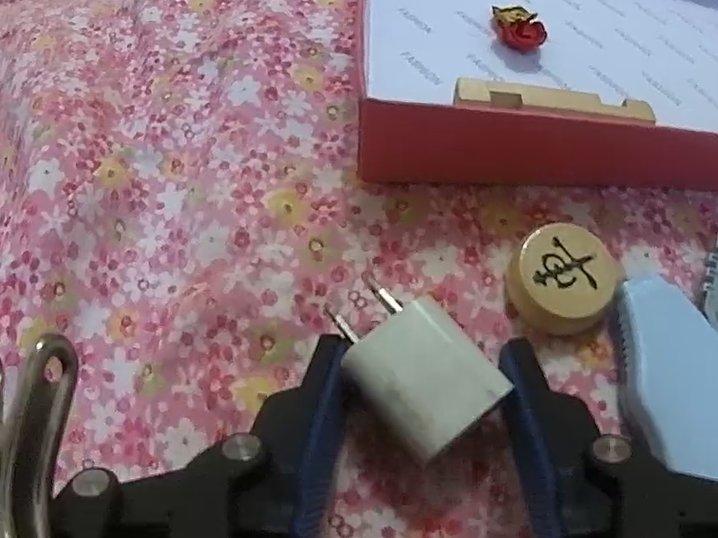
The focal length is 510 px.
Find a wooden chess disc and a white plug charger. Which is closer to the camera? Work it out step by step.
Wooden chess disc: at (563, 276), depth ≈ 13.4 cm
White plug charger: at (433, 393), depth ≈ 9.8 cm
Depths: 9.8 < 13.4
Closer: white plug charger
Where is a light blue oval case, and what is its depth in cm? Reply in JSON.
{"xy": [693, 385], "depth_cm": 11.5}
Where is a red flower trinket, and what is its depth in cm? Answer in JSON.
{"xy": [519, 28], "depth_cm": 20.0}
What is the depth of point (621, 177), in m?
0.163
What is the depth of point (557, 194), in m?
0.165
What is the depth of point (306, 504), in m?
0.072
